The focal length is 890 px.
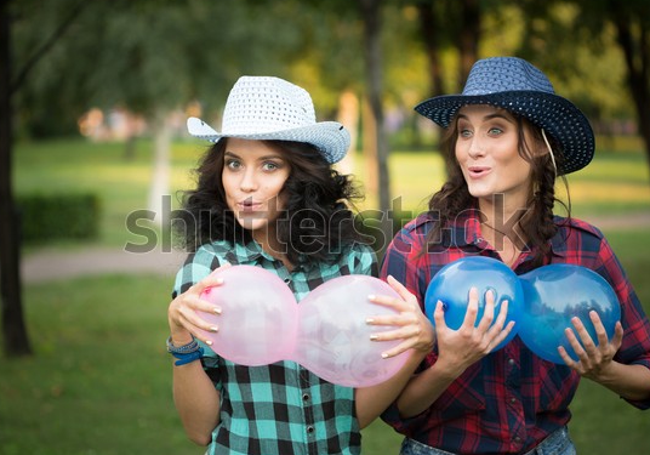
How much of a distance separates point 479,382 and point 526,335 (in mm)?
238

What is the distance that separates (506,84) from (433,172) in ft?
119

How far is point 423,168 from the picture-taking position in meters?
42.1

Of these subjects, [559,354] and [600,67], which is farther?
[600,67]

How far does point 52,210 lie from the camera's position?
18.4 meters

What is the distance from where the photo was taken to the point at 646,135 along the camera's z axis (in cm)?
1234

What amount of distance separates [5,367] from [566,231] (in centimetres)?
648

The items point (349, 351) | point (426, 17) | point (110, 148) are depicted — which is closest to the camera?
point (349, 351)

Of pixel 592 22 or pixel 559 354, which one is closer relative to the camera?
pixel 559 354

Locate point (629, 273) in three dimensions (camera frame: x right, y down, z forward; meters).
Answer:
(4.35, 0.66, 12.71)

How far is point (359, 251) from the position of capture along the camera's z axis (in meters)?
2.89

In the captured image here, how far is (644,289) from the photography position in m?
11.2

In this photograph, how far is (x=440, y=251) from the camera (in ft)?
9.08

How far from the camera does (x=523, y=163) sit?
2763mm

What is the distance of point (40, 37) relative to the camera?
798 inches

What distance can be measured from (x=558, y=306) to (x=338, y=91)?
1134 inches

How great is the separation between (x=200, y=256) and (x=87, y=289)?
10194 millimetres

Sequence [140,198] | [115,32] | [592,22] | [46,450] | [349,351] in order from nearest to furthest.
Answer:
[349,351] < [46,450] < [592,22] < [115,32] < [140,198]

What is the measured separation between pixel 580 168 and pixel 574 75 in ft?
35.9

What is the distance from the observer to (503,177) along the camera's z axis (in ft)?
8.95

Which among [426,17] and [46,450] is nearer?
[46,450]

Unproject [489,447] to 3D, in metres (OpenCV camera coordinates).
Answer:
(0.49, 0.66, 2.67)

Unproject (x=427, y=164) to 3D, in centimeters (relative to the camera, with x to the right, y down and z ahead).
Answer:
(513, -316, 4472)
